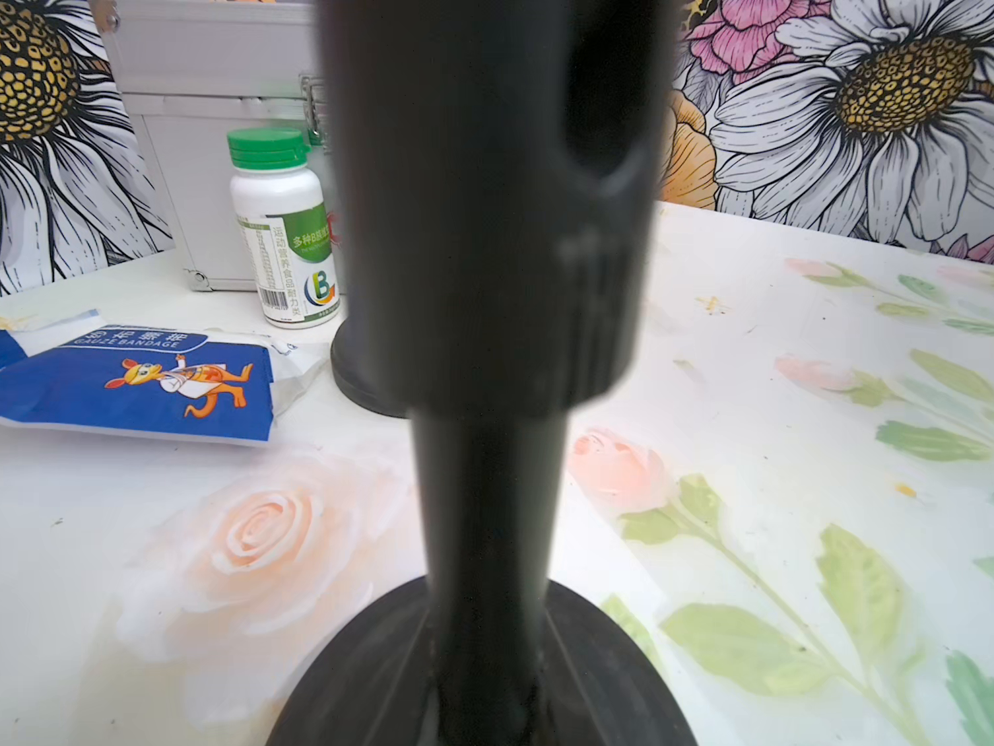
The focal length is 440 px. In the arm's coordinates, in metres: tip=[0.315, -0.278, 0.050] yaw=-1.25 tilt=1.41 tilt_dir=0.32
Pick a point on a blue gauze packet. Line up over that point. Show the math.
Blue gauze packet: pixel (88, 375)
Going straight down, the gripper lands at: (483, 735)
Offset right in the picture ~ -0.177 m
Offset up in the picture ~ 0.112 m
Picture right, in the arm's axes = (cos(yaw), sin(yaw)) = (cos(-1.25), sin(-1.25)) = (0.315, -0.949)
Picture up, in the arm's axes = (-sin(yaw), cos(yaw)) = (0.949, 0.315)
Move = offset right * picture right + offset up * picture up = -0.177 * (0.315, -0.949) + 0.112 * (0.949, 0.315) = (0.051, 0.203) m
New position = tip + move = (0.315, -0.278) + (0.051, 0.203) = (0.366, -0.075) m
Distance to move = sqrt(0.051**2 + 0.203**2) = 0.209 m
Lined up before the move (within 0.02 m)? 0.209 >= 0.02, so no
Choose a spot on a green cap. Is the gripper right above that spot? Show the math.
Green cap: pixel (272, 146)
Going straight down, the gripper lands at: (483, 735)
Offset right in the picture ~ -0.126 m
Offset up in the picture ~ 0.229 m
Picture right, in the arm's axes = (cos(yaw), sin(yaw)) = (cos(-1.25), sin(-1.25)) = (0.315, -0.949)
Picture up, in the arm's axes = (-sin(yaw), cos(yaw)) = (0.949, 0.315)
Move = offset right * picture right + offset up * picture up = -0.126 * (0.315, -0.949) + 0.229 * (0.949, 0.315) = (0.178, 0.192) m
New position = tip + move = (0.315, -0.278) + (0.178, 0.192) = (0.493, -0.086) m
Distance to move = sqrt(0.178**2 + 0.192**2) = 0.262 m
Lined up (within 0.02 m)? 0.262 >= 0.02, so no
